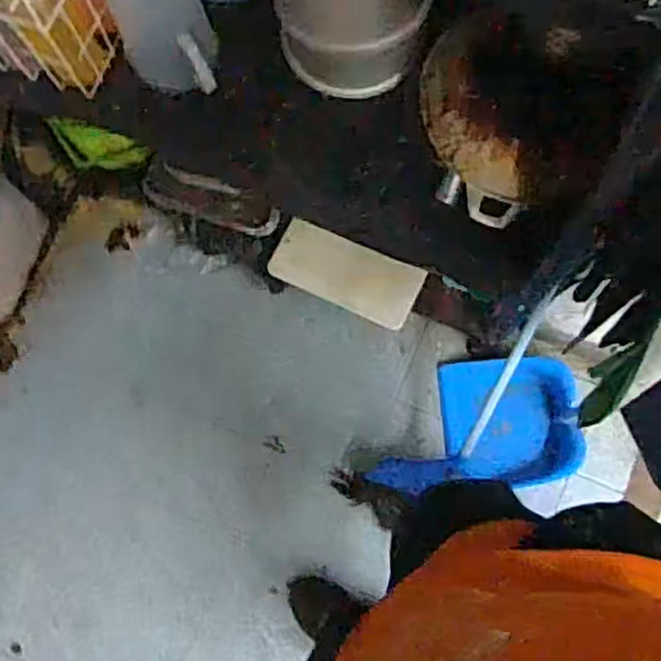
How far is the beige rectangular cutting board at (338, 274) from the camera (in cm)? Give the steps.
Endpoints: (276, 246), (415, 303)
Real span ≈ 31.4 cm
Span in pixels = √((415 − 276)² + (303 − 246)²) = 150 px
Focal length ≈ 730 px
Distance from the camera = focal length × real span ÷ span in pixels = 730 × 31.4 ÷ 150 = 152.8 cm
